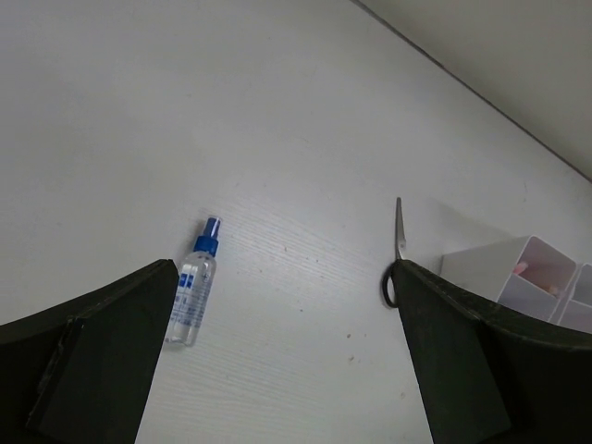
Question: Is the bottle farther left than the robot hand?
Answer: Yes

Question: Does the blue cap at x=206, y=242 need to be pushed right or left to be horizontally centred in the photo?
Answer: Right

